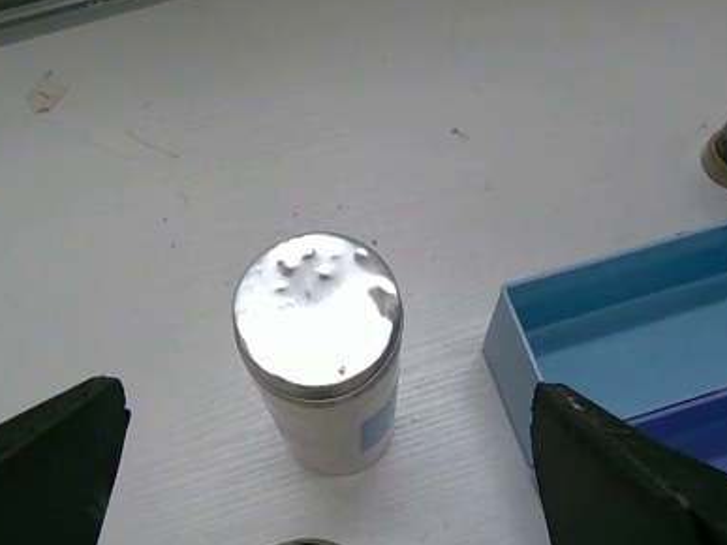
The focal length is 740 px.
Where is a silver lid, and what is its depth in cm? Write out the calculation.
Position in the image: (316, 299)
Edges: (235, 315), (401, 315)
Span in pixels = 401 - 235 = 166 px
True span ≈ 5.5 cm
Distance = focal length · true span / span in pixels = 740 · 5.5 / 166 = 24.5 cm
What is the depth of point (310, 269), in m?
0.253
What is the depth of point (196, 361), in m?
0.401
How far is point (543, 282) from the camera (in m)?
0.342
